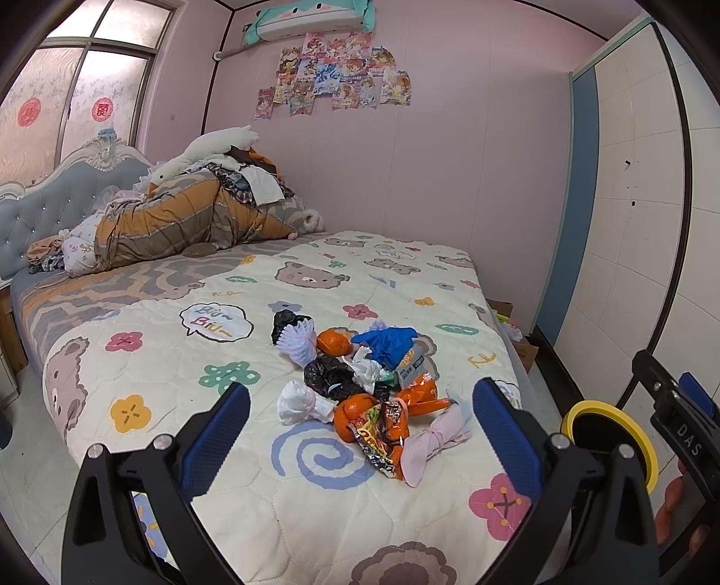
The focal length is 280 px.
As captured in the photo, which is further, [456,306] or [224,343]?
[456,306]

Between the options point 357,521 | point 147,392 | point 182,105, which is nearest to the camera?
point 357,521

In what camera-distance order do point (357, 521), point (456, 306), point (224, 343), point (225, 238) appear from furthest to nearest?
point (225, 238)
point (456, 306)
point (224, 343)
point (357, 521)

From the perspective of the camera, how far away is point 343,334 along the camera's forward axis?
0.517 m

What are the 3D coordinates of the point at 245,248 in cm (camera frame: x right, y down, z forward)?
(-58.6, -29.6, 130.4)

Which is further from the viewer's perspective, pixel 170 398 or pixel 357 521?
pixel 170 398

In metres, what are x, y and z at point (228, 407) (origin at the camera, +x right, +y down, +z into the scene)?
(-0.049, 0.038, 0.090)

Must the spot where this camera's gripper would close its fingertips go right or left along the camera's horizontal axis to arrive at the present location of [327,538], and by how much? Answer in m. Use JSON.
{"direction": "left", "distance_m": 0.028}

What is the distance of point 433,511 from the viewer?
0.207 m

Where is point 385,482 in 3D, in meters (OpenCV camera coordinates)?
(0.026, 0.180, 0.242)

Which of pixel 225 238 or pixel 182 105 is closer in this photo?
pixel 225 238

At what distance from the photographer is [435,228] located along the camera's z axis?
1771 millimetres

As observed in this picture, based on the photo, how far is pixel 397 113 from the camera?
60.43 inches

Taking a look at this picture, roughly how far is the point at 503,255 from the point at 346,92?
5.270ft

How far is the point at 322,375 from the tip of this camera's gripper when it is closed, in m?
0.253

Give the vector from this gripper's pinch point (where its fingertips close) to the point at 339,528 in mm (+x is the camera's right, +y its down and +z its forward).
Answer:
(-19, 161, 55)

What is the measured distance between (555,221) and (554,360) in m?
0.942

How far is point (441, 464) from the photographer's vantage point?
0.886 feet

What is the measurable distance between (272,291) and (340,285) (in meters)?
0.207

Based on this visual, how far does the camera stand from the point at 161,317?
1.579ft

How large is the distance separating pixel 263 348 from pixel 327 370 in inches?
6.37

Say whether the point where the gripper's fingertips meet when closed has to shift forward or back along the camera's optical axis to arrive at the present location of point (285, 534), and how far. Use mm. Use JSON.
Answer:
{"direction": "forward", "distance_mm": 42}

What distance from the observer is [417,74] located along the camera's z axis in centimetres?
137.7

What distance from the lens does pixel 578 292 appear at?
3.960 feet

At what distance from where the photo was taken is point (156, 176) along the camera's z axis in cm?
111.8

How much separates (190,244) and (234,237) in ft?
0.798

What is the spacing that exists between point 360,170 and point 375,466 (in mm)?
1860
